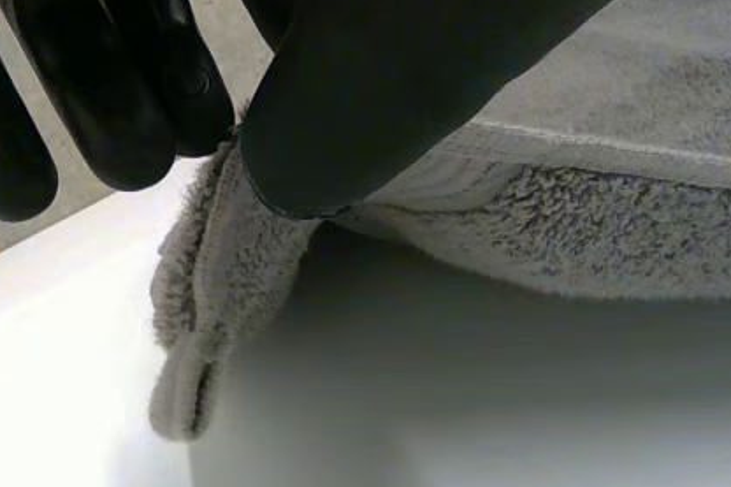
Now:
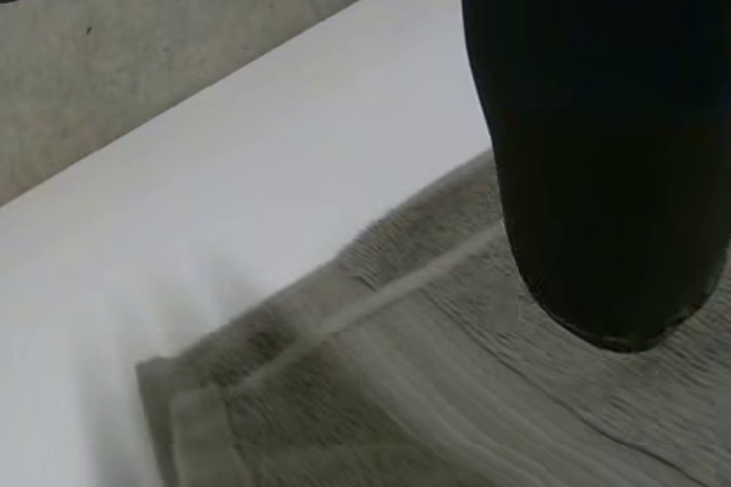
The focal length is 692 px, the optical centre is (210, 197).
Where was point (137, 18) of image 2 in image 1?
[236, 32]
